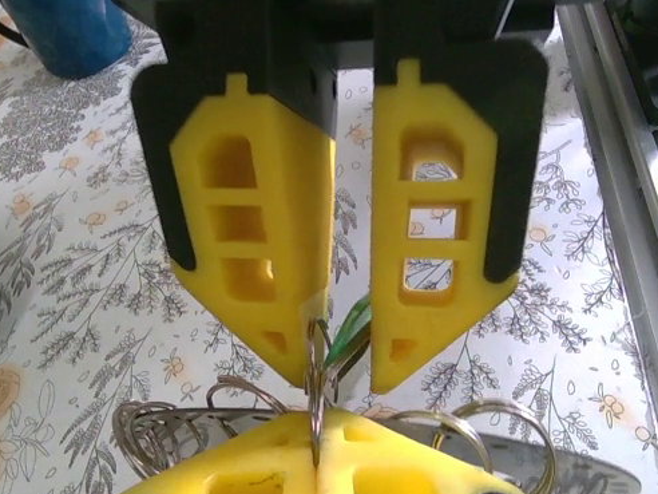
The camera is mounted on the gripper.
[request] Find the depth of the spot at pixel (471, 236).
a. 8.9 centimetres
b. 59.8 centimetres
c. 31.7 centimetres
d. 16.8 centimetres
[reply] a
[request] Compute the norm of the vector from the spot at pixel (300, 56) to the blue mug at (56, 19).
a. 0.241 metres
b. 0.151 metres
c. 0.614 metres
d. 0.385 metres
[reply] d
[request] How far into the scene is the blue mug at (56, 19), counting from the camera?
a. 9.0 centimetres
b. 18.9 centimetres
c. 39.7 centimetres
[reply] c
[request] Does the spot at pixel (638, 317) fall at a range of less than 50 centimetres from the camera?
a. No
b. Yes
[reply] b
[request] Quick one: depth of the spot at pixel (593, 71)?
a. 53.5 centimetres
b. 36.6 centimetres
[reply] b
